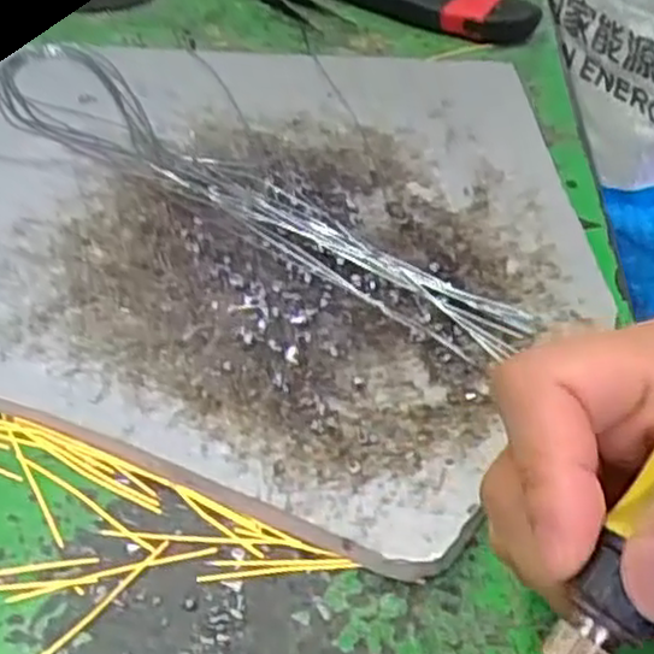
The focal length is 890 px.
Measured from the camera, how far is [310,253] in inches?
12.30

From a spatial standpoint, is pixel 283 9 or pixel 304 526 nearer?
pixel 304 526

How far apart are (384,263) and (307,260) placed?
0.088 feet

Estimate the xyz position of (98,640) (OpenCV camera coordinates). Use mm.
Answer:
(-56, 76, 218)

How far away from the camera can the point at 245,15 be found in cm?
49.3

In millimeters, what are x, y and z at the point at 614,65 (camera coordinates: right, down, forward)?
(195, -177, 600)

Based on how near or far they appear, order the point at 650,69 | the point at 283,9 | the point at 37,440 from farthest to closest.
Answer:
the point at 650,69, the point at 283,9, the point at 37,440

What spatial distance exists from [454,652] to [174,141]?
0.794ft

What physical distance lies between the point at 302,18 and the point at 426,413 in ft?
1.014

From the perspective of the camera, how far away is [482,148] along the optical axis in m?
0.376

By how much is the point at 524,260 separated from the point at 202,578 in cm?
16.2

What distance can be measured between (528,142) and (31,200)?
20.3cm

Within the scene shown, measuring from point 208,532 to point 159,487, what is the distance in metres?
0.021

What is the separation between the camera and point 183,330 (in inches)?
11.31

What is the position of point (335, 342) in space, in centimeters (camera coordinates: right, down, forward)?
(0.3, 0.5, 28.3)

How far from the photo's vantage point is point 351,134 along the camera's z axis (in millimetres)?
382

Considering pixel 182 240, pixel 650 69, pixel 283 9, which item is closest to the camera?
pixel 182 240

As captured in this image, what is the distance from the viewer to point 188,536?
241 millimetres

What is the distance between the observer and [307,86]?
1.364 ft

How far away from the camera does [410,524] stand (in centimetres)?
23.4

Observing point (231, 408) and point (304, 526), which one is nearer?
point (304, 526)

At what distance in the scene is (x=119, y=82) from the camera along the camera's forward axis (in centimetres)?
40.8

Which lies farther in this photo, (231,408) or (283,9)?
(283,9)
